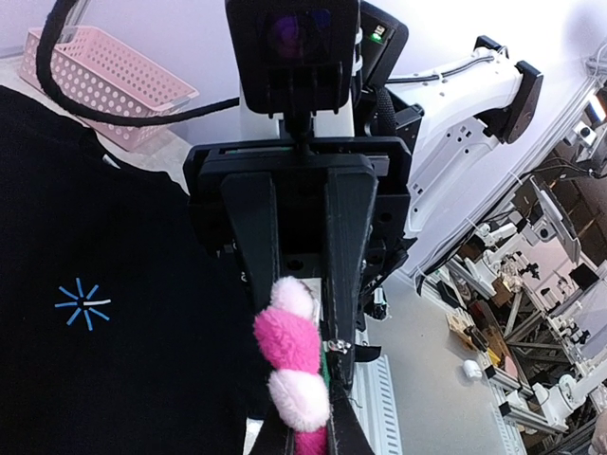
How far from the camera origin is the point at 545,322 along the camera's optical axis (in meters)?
2.580

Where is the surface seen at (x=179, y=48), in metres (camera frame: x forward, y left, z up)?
(0.581, 0.253, 0.363)

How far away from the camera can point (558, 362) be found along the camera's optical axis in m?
2.839

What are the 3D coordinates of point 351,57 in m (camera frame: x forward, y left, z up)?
(0.088, -0.014, 0.050)

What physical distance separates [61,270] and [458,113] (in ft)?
1.313

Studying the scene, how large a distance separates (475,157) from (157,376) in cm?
46.9

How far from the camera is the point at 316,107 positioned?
10.6cm

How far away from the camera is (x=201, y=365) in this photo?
282 mm

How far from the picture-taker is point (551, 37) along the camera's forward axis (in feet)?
1.685

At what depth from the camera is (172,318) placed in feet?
0.985

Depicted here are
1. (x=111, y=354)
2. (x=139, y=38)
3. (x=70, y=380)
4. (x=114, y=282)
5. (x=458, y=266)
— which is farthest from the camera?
(x=458, y=266)

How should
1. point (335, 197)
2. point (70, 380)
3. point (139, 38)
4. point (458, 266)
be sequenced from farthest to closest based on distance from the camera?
point (458, 266), point (139, 38), point (70, 380), point (335, 197)

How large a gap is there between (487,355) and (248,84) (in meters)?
0.934

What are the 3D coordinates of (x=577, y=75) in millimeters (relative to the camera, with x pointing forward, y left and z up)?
(546, -642, 360)

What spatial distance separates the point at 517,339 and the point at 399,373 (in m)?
3.576

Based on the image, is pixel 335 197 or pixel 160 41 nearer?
pixel 335 197

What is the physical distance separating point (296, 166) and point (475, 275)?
133.5 cm

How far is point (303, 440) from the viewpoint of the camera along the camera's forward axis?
0.256 ft

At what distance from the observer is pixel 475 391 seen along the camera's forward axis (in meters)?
0.577

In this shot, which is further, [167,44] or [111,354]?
[167,44]

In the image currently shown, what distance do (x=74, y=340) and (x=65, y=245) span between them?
0.331ft

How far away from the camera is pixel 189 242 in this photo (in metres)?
0.394

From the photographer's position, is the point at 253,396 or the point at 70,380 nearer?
the point at 70,380
